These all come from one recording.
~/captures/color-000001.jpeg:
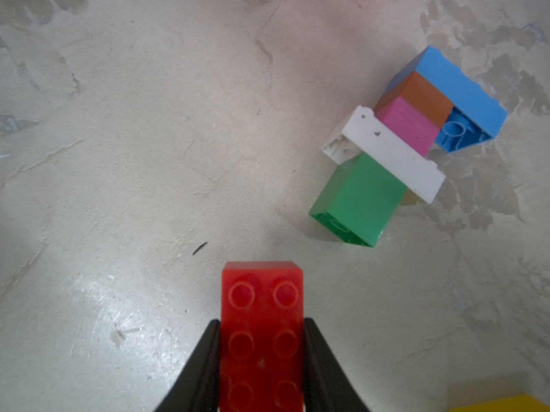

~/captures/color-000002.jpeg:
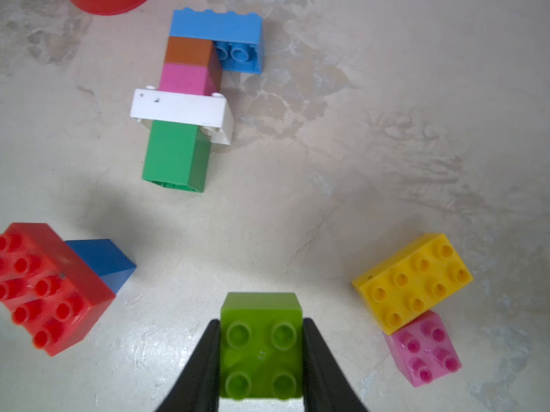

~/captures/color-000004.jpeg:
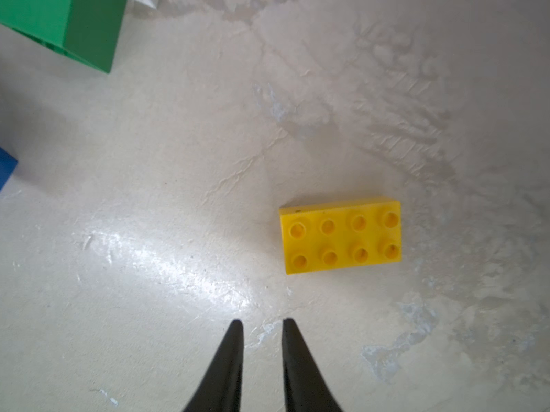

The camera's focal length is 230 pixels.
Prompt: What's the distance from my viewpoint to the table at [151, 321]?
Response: 151 mm

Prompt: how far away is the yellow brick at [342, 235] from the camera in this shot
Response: 127 mm

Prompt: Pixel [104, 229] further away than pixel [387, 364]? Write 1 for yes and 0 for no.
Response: 0

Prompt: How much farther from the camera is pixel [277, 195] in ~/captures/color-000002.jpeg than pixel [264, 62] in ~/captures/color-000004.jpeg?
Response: 51 mm

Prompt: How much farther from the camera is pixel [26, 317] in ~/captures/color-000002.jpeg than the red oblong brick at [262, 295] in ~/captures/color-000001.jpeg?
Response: 27 mm

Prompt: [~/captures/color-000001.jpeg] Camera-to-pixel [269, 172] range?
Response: 153 mm

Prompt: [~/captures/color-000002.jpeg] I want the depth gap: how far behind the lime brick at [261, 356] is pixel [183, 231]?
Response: 91 mm

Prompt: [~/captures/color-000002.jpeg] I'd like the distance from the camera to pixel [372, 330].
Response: 172 mm

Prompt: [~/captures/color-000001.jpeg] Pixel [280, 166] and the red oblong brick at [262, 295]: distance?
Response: 88 mm

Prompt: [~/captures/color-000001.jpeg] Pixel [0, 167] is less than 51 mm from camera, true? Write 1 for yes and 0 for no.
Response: 0

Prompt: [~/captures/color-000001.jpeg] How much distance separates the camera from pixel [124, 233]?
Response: 134 mm

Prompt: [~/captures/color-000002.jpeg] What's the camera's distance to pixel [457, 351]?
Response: 171 mm

